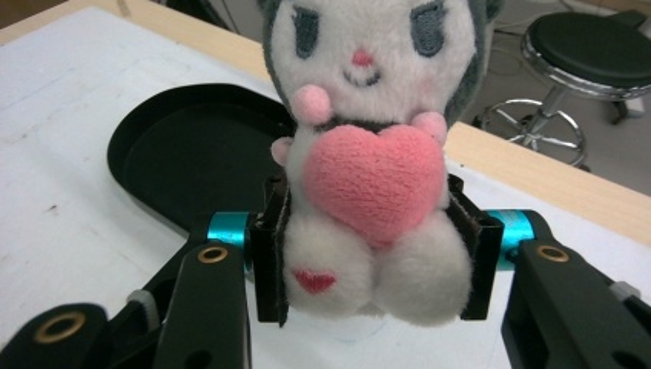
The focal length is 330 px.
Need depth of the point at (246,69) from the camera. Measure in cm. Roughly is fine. 45 cm
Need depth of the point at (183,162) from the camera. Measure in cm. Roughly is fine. 33 cm
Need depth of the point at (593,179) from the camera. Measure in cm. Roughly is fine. 36 cm
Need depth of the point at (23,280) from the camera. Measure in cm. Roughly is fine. 26 cm
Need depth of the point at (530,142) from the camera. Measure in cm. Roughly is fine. 125 cm
